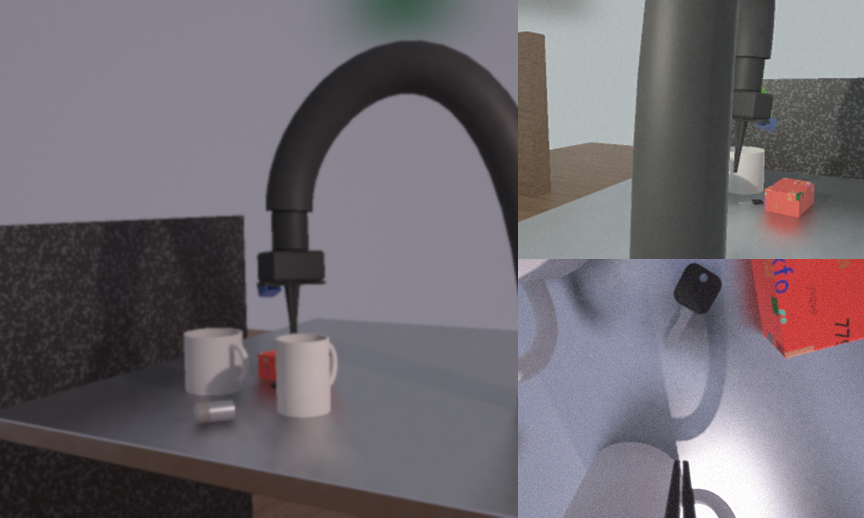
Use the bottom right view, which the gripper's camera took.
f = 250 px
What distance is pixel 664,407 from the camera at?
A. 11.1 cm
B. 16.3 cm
B
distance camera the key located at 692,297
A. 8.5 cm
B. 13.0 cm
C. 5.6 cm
B
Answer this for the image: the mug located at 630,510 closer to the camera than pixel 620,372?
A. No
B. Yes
B
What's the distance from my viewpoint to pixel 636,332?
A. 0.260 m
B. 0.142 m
B
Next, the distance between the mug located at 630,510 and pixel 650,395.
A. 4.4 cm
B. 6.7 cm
B
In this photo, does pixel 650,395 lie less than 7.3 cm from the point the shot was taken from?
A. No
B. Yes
A
